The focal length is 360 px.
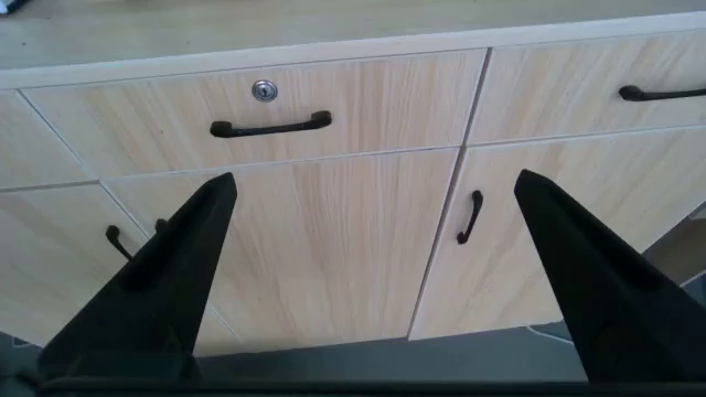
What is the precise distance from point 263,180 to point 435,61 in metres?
0.217

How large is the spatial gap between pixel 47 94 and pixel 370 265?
18.27 inches

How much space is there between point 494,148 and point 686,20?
181 millimetres

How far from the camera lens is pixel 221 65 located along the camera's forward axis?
0.290 metres

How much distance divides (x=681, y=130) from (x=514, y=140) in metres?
0.190

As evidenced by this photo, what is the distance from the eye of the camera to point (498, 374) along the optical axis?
3.309 ft

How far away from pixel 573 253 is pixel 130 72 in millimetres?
325

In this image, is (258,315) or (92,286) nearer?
(92,286)

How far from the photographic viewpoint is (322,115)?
1.093 feet

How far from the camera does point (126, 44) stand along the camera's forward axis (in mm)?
304

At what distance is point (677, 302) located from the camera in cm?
7.1

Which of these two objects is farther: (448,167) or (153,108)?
(448,167)

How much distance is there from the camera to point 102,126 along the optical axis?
32.0 cm

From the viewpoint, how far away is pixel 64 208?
41.5 centimetres

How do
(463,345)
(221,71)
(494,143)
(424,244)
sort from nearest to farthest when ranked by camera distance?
1. (221,71)
2. (494,143)
3. (424,244)
4. (463,345)

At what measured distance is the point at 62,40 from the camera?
1.022 feet

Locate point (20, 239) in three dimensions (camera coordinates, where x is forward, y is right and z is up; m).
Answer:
(0.463, -0.422, -0.052)

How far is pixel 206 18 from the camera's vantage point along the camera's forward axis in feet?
1.084

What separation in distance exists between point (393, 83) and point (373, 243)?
0.286 metres

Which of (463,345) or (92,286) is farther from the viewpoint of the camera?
(463,345)

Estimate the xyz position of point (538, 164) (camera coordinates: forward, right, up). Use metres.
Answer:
(0.435, 0.227, 0.042)

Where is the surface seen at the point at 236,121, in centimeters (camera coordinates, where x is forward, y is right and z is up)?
(33.2, -10.5, 7.1)

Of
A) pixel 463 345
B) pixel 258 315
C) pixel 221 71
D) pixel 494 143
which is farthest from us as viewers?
pixel 463 345
